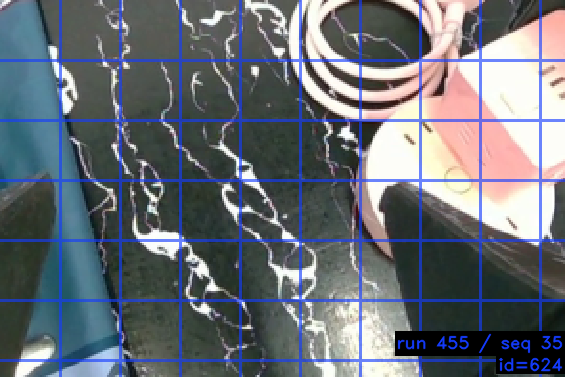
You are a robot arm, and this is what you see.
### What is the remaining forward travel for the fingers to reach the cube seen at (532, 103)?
0.075 m

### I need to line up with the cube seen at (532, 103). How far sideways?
0.129 m right

